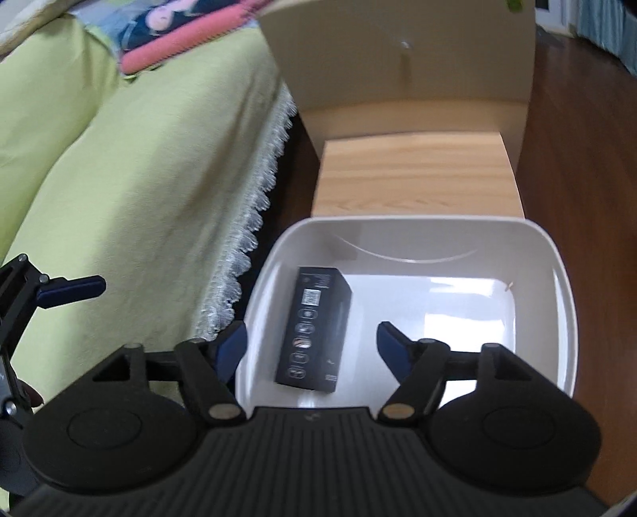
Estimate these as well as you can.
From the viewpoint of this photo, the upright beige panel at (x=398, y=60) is 0.344 m away.
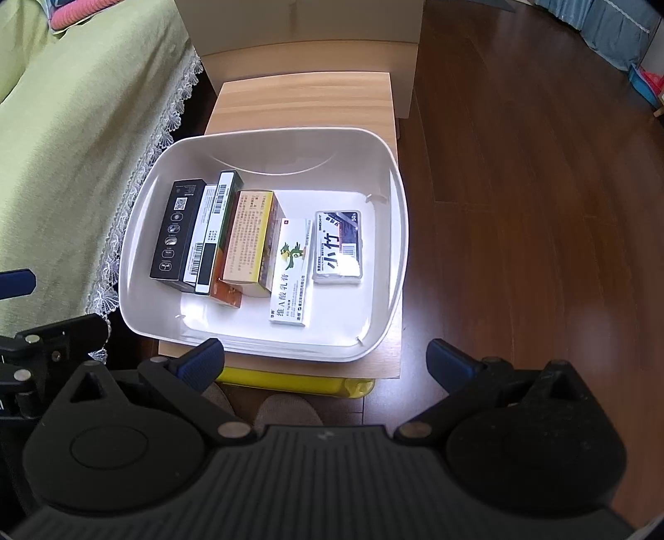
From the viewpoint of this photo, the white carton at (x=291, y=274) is 0.337 m away.
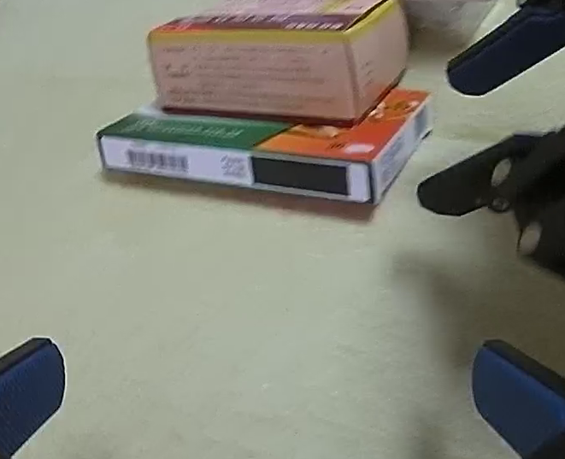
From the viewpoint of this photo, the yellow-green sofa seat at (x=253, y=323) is 0.237 m away.
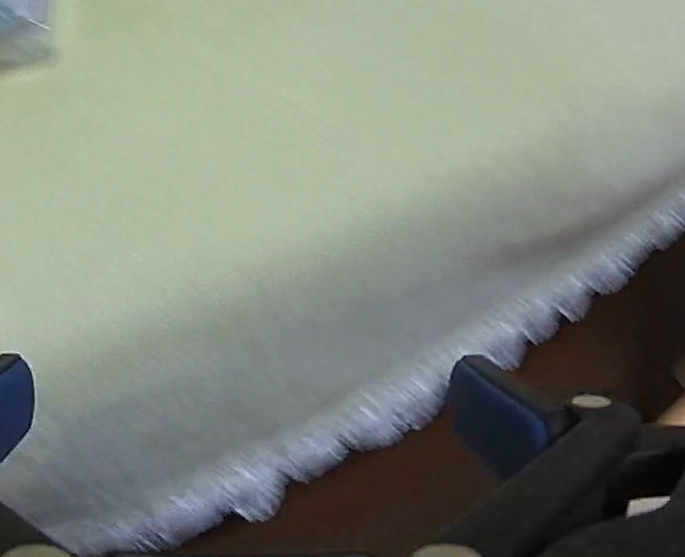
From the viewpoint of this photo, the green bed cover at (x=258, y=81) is 0.366 m away.
